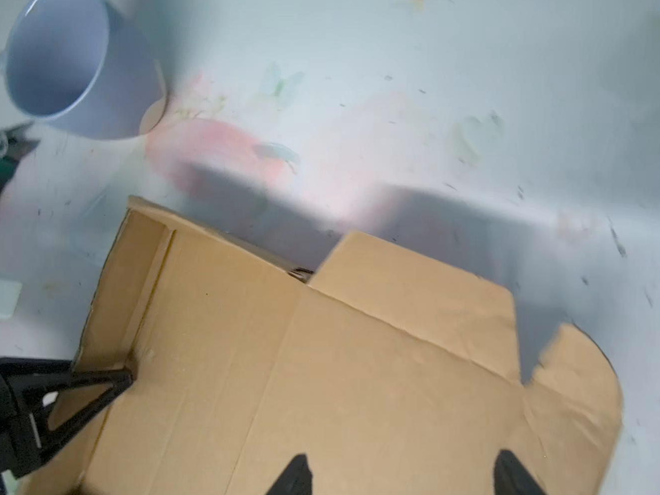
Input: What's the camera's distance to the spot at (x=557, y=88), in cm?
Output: 24.9 cm.
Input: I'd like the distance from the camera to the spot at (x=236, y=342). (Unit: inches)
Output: It's roughly 12.6 in from the lens.
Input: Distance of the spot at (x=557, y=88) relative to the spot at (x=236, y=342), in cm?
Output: Close to 33.7 cm.
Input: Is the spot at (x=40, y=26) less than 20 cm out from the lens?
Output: no
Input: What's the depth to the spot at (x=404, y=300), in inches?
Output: 8.5 in, roughly.
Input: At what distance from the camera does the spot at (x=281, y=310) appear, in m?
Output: Roughly 0.304 m.
